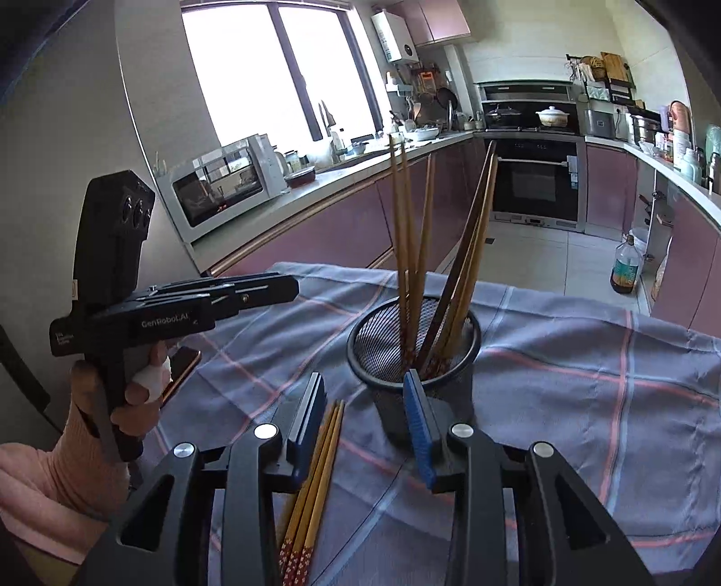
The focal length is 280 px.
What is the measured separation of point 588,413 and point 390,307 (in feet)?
0.665

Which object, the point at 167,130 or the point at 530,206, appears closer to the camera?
the point at 167,130

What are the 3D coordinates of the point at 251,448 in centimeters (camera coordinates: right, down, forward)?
(-3.2, 4.0, 6.9)

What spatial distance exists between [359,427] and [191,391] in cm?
26.0

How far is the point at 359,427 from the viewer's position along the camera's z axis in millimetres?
239

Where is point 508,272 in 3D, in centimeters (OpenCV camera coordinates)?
(92.2, -24.8, 155.6)

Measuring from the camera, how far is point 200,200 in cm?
71.8

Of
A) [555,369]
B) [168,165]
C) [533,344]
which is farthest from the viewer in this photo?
[168,165]

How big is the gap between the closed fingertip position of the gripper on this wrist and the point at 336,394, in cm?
15.6

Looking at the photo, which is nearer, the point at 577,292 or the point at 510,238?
the point at 577,292

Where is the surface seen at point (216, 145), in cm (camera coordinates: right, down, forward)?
(-69.3, -79.3, 100.7)

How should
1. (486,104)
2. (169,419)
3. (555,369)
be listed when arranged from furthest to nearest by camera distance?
(486,104) → (169,419) → (555,369)

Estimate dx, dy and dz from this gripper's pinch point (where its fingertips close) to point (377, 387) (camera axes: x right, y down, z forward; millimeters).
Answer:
(8, 7, 25)

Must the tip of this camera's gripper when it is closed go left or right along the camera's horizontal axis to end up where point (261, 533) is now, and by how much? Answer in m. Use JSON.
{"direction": "left", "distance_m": 0.023}

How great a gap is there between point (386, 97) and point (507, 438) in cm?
246.5

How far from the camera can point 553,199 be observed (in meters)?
1.689

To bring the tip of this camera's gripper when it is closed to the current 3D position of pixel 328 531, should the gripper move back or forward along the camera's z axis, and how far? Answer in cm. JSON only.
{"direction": "forward", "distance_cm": 3.5}

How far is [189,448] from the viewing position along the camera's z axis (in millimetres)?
64

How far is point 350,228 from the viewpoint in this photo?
0.980 meters

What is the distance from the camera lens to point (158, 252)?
441mm

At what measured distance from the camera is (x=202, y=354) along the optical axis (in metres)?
0.395

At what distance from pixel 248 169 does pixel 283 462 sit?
946 millimetres

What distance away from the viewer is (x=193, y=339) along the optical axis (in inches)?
17.16

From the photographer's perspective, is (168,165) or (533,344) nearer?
(533,344)

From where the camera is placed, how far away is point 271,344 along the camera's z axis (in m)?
0.367

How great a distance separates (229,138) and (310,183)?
63.7 cm

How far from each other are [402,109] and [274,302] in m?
2.445
